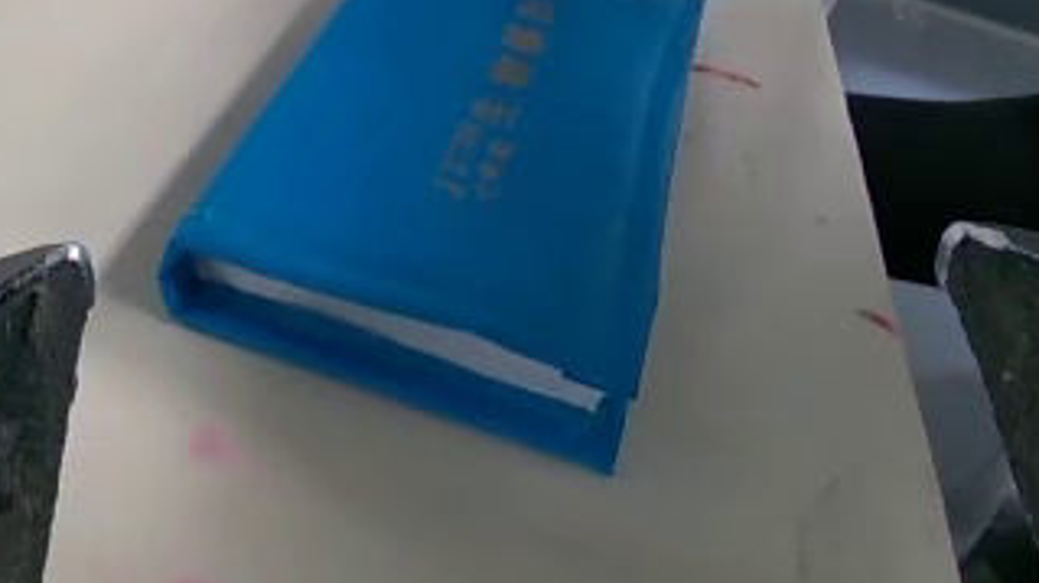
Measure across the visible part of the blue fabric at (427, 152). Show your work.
Physical size ≈ 8.0 cm
Endpoints: (272, 101), (662, 231)
Apparent size = √((662 − 272)² + (231 − 101)²) = 411 px
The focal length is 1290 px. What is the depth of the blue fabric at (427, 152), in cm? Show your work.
Depth = focal length × physical size / apparent size = 1290 × 8.0 / 411 = 25.1 cm
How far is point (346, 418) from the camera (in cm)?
22.1
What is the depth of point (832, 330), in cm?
27.3
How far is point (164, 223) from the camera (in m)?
0.249
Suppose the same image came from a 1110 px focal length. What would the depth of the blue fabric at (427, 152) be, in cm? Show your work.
Depth = focal length × physical size / apparent size = 1110 × 8.0 / 411 = 21.6 cm
